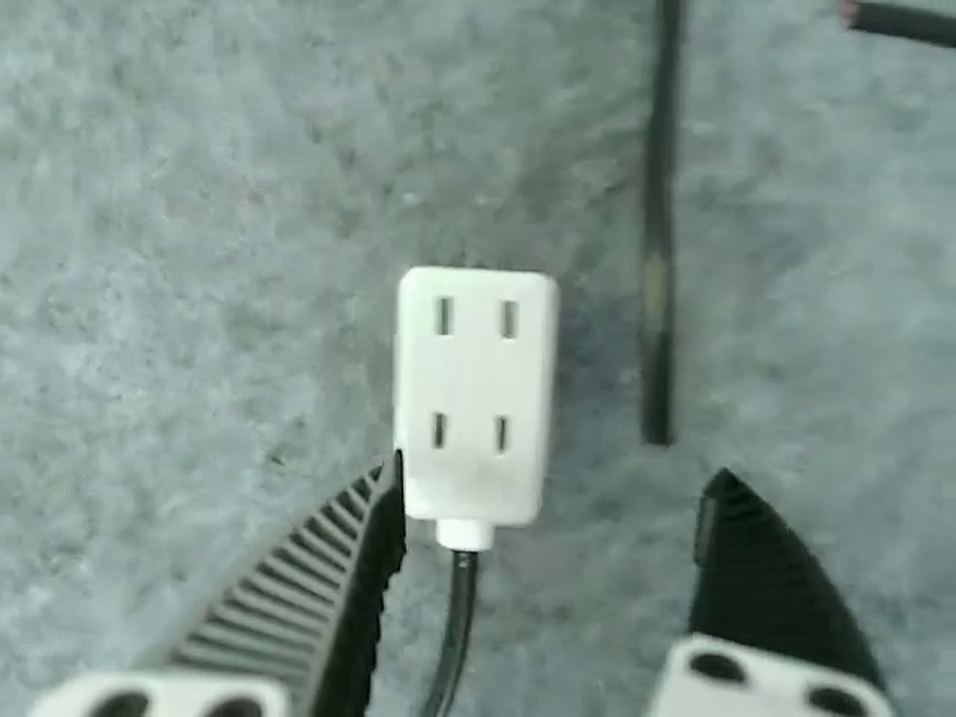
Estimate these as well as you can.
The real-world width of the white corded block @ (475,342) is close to 0.028 m.
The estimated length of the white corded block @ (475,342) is 0.051 m.
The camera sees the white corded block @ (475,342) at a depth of 0.119 m.
